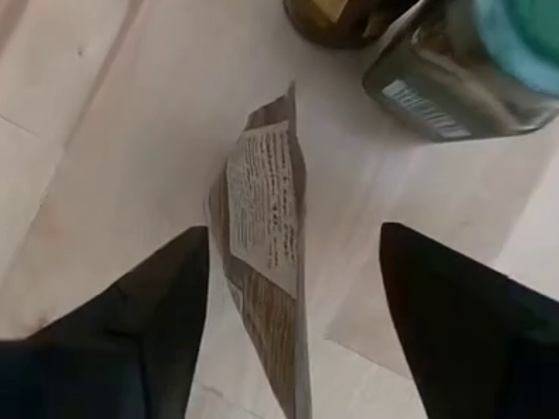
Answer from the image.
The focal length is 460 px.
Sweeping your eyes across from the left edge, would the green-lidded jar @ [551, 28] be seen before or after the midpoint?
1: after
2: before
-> 1
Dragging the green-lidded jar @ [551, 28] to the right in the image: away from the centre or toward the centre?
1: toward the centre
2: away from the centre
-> 2
